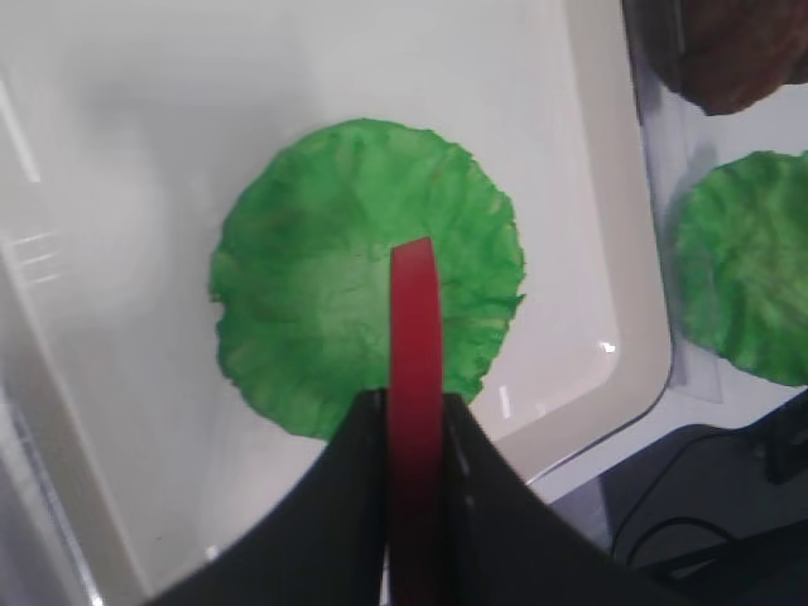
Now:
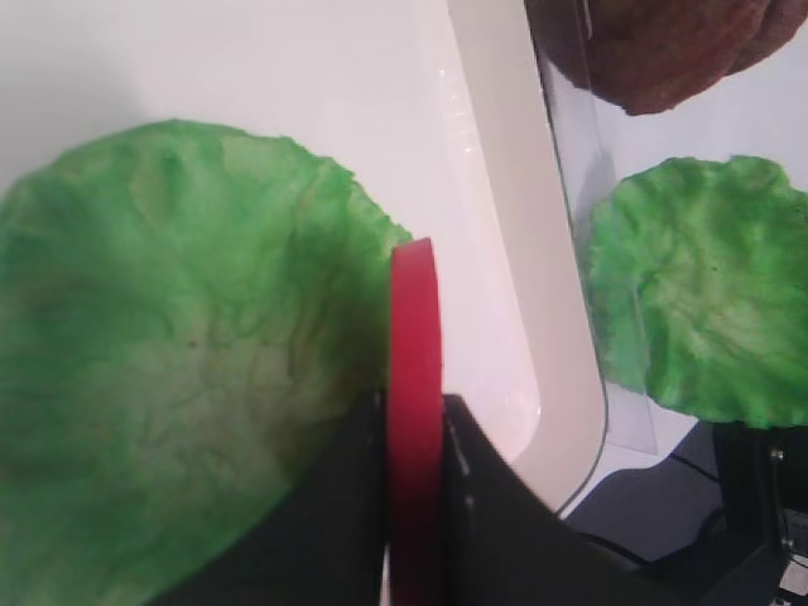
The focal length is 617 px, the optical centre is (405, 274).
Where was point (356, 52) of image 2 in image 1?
[487, 65]
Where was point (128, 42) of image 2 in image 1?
[337, 65]
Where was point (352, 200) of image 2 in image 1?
[470, 172]
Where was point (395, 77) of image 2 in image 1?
[515, 83]
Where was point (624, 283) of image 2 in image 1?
[706, 256]
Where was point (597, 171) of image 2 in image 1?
[691, 159]
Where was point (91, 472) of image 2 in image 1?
[299, 321]
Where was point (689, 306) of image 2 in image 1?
[765, 279]
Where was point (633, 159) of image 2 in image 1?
[738, 150]
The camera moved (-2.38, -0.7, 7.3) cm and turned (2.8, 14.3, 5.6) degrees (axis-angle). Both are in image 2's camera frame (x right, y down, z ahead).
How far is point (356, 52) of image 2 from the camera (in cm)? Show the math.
Match in image 1: (487, 65)
Lens distortion: small
Without the rotation = (487, 65) rotated by (-2.8, -14.3, -5.6) degrees = (313, 98)
Disparity in y = 98 − 52 = 46 px
Pixels from centre = 98 − 274 = -176 px
Depth = (focal length × move down − pixels from centre × move ahead) / disparity = (617 × (-0.7) − (-176) × 7.3) / 46 = (-431.9 − (-1284.8)) / 46 = 852.9 / 46 = 18.5 cm
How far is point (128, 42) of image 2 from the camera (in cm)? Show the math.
Match in image 1: (337, 65)
Lens distortion: small
Without the rotation = (337, 65) rotated by (-2.8, -14.3, -5.6) degrees = (156, 101)
Disparity in y = 101 − 42 = 59 px
Pixels from centre = 101 − 274 = -173 px
Depth = (focal length × move down − pixels from centre × move ahead) / disparity = (617 × (-0.7) − (-173) × 7.3) / 59 = (-431.9 − (-1262.9)) / 59 = 831 / 59 = 14.1 cm
